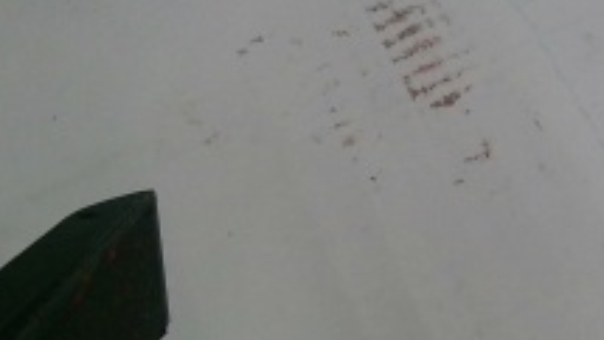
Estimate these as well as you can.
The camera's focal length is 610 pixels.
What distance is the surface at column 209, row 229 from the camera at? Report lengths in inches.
11.5 in
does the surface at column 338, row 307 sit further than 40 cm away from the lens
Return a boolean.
false
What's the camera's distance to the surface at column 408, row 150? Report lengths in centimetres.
29.8 cm
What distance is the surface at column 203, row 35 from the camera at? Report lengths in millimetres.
333 mm
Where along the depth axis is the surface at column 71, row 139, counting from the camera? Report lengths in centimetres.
31.6 cm
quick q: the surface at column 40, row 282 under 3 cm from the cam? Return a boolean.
false
